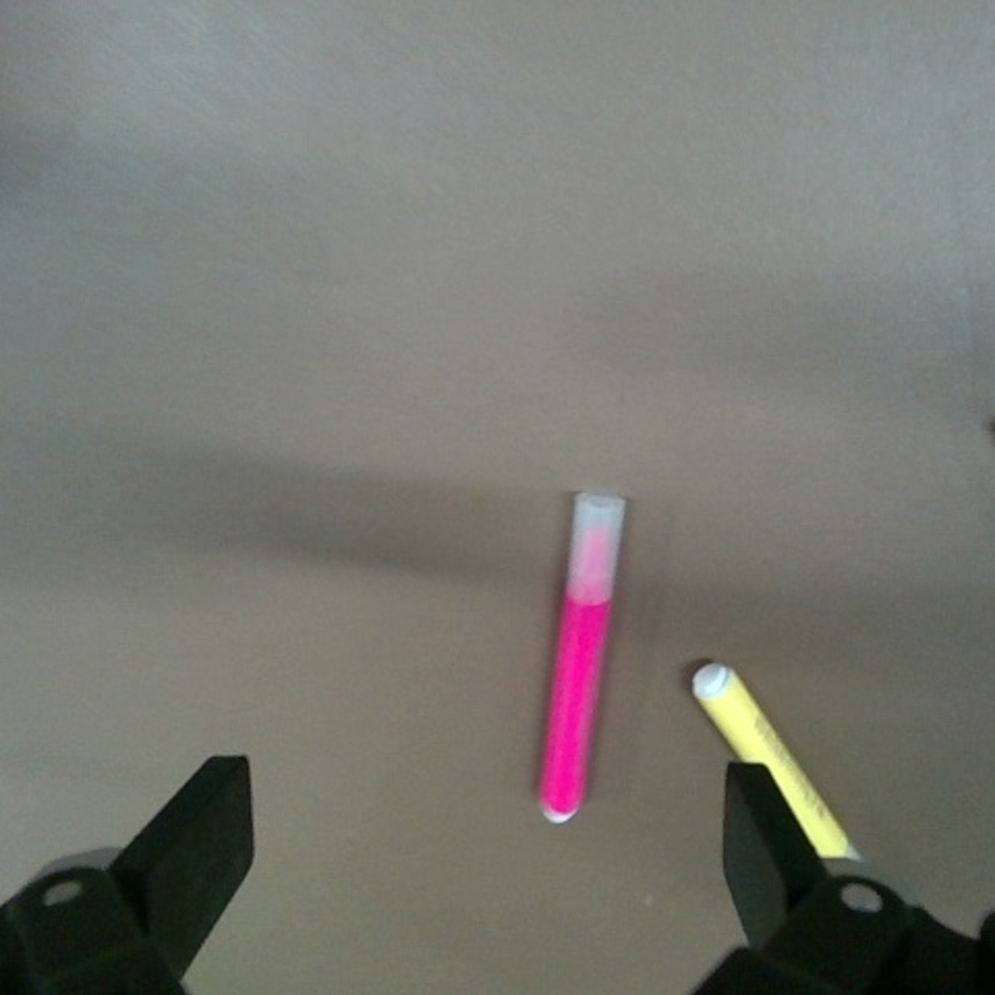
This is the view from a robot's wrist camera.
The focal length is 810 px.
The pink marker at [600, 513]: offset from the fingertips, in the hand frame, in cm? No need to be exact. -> 3 cm right, 5 cm up, 10 cm forward
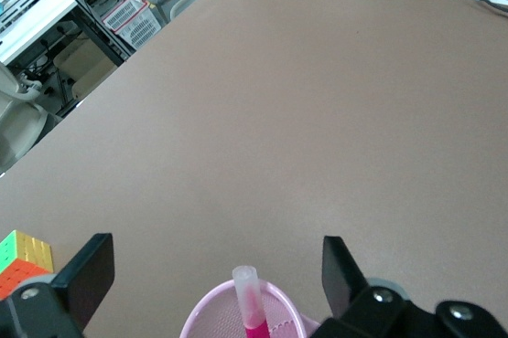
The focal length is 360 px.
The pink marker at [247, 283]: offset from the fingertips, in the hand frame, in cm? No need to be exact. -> 1 cm right, 4 cm down, 5 cm forward
